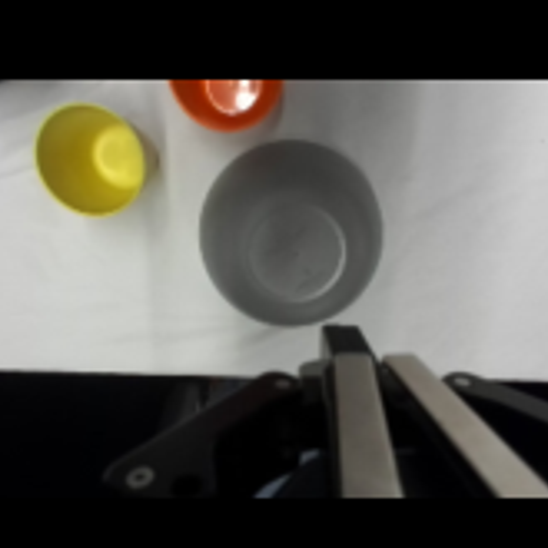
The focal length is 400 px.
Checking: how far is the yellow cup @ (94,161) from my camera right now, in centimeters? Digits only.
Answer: 36.5
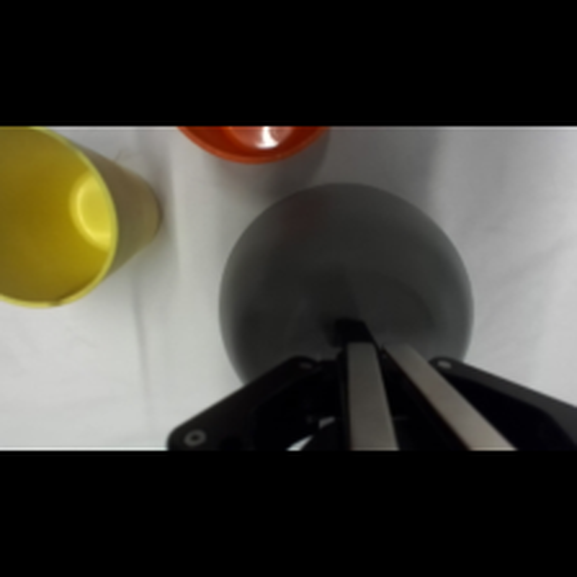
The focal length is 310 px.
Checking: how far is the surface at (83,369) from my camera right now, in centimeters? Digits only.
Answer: 24.0
